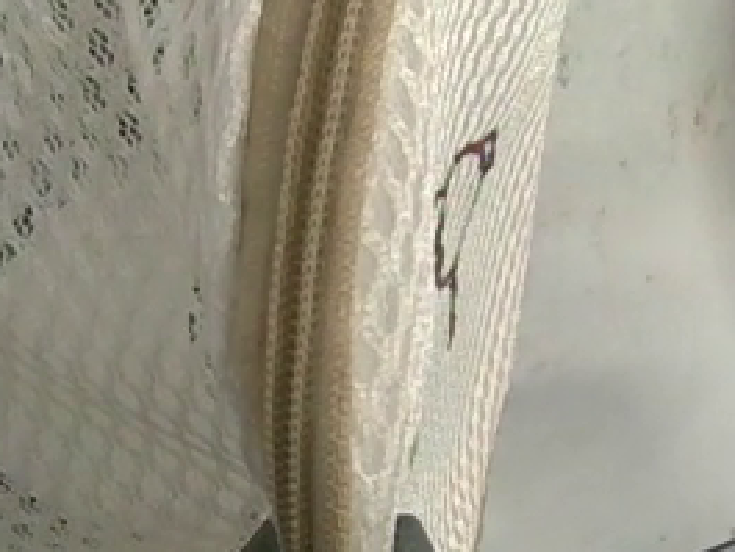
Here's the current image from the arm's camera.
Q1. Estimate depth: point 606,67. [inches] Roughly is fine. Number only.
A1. 17

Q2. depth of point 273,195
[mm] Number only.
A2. 107

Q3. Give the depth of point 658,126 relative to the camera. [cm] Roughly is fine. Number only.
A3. 47

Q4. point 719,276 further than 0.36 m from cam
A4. yes

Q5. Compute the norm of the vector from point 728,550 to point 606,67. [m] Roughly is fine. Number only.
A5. 0.33

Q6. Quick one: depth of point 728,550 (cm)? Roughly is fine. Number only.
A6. 64

